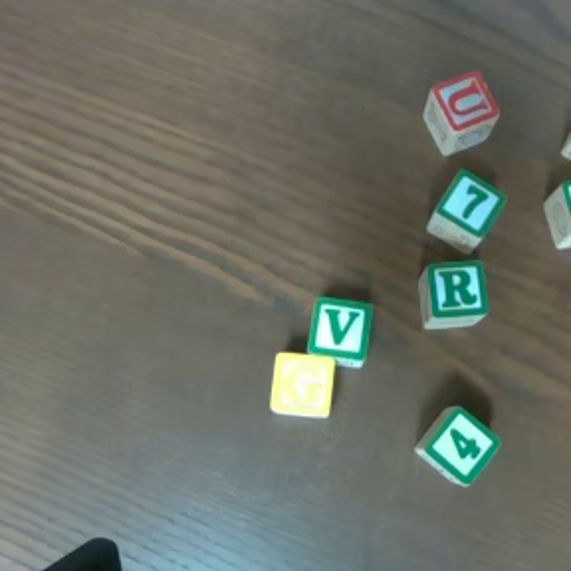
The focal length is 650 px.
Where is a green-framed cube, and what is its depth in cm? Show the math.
Position in the image: (342, 316)
Edges: (335, 361), (345, 301)
Apparent span = sqrt((345 - 335)^2 + (361 - 301)^2) = 61 px
Actual span: about 3.2 cm
Distance from the camera = focal length * actual span / apparent span = 650 * 3.2 / 61 = 34.1 cm
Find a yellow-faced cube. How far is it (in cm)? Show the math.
Position in the image: (302, 371)
Edges: (299, 414), (306, 355)
Apparent span = sqrt((306 - 299)^2 + (414 - 355)^2) = 59 px
Actual span: about 3.0 cm
Distance from the camera = focal length * actual span / apparent span = 650 * 3.0 / 59 = 33.1 cm
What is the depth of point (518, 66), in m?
0.394
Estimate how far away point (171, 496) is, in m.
0.345
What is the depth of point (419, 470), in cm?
35.4
